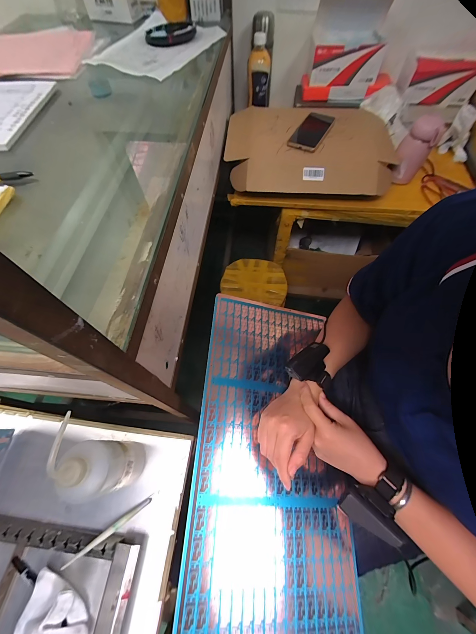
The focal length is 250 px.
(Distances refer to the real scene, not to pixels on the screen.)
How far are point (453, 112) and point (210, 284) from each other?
125.5 cm

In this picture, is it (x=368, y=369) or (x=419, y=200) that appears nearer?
(x=368, y=369)

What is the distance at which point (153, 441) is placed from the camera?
0.467 metres

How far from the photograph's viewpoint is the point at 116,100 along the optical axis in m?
0.841

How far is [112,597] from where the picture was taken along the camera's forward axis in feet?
1.124

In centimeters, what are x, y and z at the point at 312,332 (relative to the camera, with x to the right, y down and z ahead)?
(15.3, 3.3, 50.6)

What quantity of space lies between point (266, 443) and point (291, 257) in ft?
2.264

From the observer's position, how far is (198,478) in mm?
342

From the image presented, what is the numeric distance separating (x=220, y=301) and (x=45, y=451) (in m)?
0.427

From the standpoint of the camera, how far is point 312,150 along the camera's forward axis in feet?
2.030

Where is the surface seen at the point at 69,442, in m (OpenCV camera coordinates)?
(-0.315, 0.235, 0.458)

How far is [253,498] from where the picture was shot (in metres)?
0.349

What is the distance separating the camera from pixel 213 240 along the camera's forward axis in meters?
1.443

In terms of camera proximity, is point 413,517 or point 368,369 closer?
point 413,517

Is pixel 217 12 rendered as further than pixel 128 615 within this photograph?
Yes

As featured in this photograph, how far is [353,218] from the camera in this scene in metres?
0.693

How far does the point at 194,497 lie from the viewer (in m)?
0.330

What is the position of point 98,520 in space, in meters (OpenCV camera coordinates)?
(-0.233, 0.339, 0.409)

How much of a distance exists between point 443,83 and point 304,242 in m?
0.580

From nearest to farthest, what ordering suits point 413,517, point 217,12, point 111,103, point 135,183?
point 413,517 → point 217,12 → point 111,103 → point 135,183

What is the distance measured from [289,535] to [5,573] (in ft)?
1.421

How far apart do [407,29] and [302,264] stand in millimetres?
729

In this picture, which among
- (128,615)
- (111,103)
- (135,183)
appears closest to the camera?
(128,615)
